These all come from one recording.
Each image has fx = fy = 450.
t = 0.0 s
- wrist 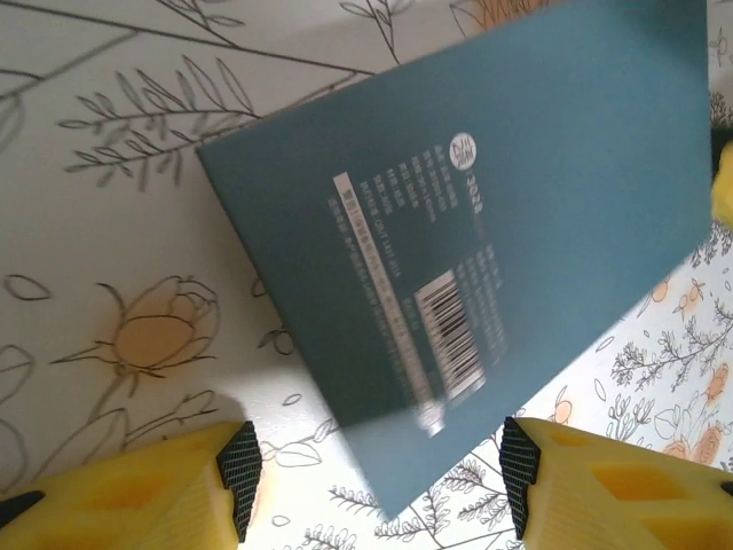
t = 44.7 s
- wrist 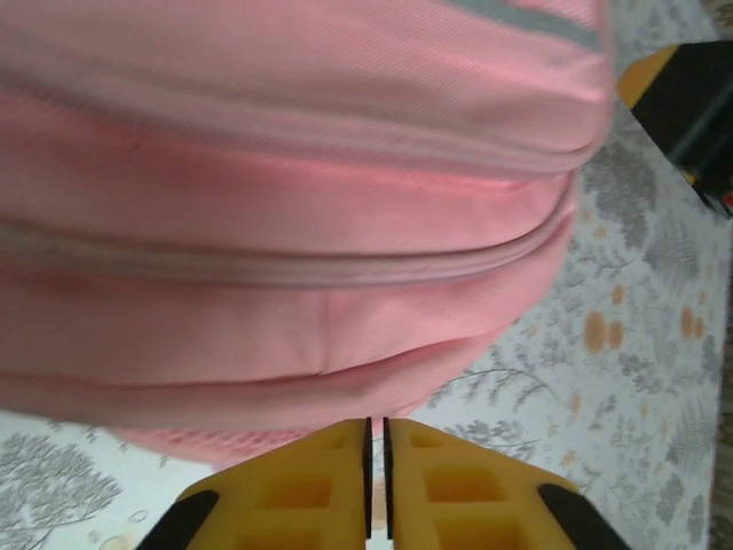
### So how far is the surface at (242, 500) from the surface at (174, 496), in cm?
16.4 cm

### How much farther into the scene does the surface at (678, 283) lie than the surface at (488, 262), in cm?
35.9 cm

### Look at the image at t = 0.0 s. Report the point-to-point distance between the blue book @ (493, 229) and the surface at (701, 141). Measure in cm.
9.4 cm

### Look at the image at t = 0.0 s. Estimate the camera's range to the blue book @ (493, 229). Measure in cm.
10.2 cm

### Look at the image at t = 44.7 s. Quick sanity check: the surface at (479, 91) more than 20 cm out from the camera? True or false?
false

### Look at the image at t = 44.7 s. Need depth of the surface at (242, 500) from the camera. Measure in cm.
6.1 cm

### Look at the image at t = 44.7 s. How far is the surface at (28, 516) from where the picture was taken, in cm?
16.5 cm

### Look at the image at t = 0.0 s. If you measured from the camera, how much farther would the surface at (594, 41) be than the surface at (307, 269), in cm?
2.2 cm

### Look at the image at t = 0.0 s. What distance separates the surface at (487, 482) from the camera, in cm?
14.1 cm

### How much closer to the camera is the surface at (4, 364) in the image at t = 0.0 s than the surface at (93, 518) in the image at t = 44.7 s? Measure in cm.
10.7 cm

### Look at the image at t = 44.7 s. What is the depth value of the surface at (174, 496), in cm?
19.5 cm

